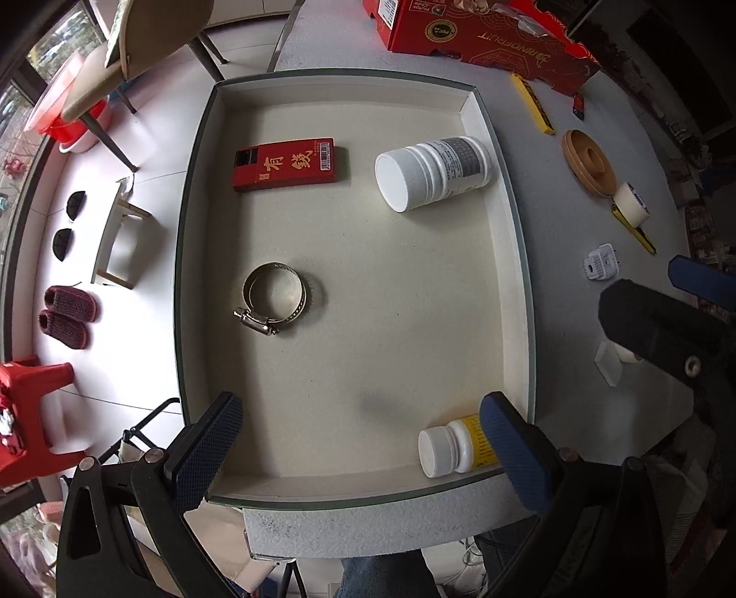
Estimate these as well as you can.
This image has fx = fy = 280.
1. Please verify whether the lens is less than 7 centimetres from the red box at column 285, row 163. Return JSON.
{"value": false}
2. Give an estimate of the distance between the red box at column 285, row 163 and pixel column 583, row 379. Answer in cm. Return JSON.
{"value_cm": 29.9}
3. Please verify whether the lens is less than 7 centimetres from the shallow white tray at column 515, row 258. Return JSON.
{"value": false}
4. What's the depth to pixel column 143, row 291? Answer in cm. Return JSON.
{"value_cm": 64.5}
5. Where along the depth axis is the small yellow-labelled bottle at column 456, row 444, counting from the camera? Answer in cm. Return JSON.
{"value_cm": 14.4}
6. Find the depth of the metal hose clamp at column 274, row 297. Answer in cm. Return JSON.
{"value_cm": 16.5}
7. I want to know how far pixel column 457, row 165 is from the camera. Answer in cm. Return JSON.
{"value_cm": 14.9}
